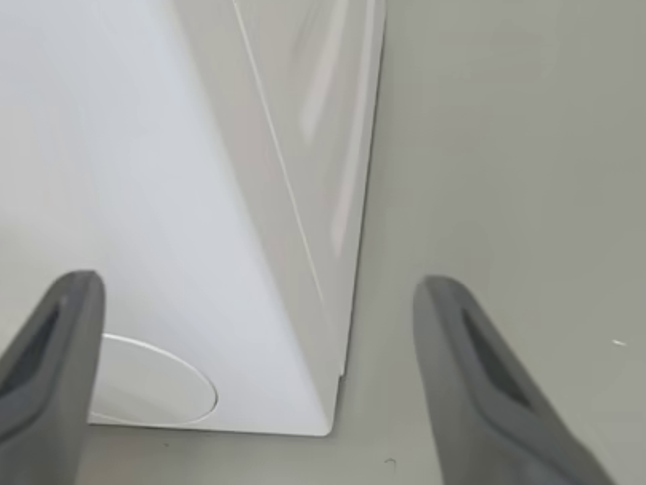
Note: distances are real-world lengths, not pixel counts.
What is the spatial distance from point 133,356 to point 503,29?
416mm

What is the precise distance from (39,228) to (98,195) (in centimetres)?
3.9

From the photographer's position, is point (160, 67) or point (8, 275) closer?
point (160, 67)

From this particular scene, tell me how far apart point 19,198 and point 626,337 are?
0.336 meters

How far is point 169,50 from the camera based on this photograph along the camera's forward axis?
0.744 ft

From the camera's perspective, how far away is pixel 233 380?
385 millimetres

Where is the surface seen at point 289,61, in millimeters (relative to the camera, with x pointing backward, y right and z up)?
(-339, -14, 79)

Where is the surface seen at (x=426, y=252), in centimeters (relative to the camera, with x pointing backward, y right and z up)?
(-51.9, 6.7, -0.6)

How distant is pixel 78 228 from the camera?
301 mm

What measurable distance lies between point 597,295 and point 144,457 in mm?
282

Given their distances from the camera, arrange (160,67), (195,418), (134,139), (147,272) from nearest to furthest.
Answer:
(160,67) → (134,139) → (147,272) → (195,418)

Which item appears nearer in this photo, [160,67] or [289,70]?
[160,67]

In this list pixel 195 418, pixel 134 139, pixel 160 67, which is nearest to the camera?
pixel 160 67

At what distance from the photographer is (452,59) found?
0.626m

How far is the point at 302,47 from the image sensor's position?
1.193ft

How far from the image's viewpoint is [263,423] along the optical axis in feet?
1.375

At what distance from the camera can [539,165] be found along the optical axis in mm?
545

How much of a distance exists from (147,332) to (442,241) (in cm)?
23.1

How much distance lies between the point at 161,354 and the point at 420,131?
291mm

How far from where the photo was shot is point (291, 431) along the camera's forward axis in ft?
1.400

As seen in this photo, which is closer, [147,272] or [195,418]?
[147,272]

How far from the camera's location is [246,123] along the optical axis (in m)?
0.282

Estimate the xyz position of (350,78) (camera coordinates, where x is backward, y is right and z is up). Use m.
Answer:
(-0.495, 0.018, 0.104)
